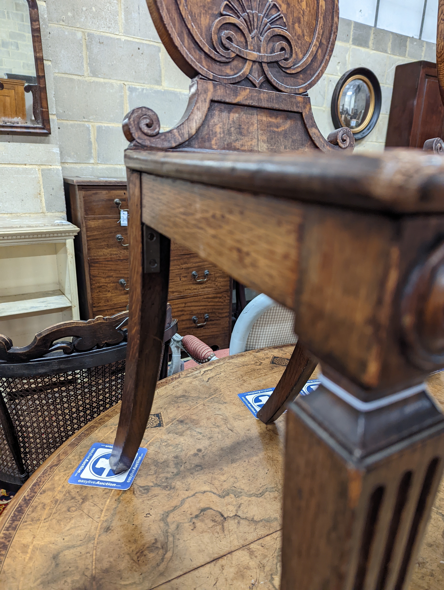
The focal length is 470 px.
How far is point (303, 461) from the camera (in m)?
0.447
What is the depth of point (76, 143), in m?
1.785
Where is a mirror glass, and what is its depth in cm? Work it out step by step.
Pixel: (355, 104)
Endpoints: (354, 131), (357, 78)
Apparent size = √((357 − 354)² + (131 − 78)²) = 53 px
Physical size ≈ 26.4 cm
Distance = focal length × physical size ÷ apparent size = 470 × 26.4 ÷ 53 = 234.1 cm
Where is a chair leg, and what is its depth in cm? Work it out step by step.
Pixel: (140, 328)
Endpoints: (128, 468), (138, 173)
Apparent size = √((138 − 128)² + (468 − 173)²) = 295 px
Physical size ≈ 43.0 cm
Distance = focal length × physical size ÷ apparent size = 470 × 43.0 ÷ 295 = 68.5 cm
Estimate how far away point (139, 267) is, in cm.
66.0
